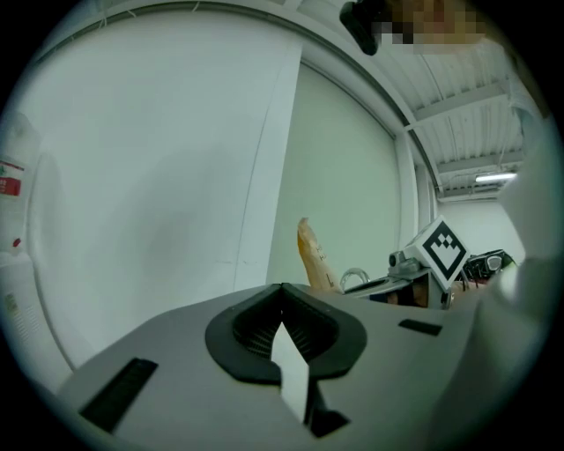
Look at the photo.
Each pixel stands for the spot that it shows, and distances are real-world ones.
The estimated distance from point (299,301) to point (174,219) is 35.4cm.
The distance from point (182,115) to point (164,168) is 18.1cm.
Along the camera's viewing axis, point (299,301) is 7.8cm out.
Of point (174,219) and point (245,160), the one farther from the camera is point (245,160).
Point (239,206) lies at a distance from point (245,160) of about 14.0cm.
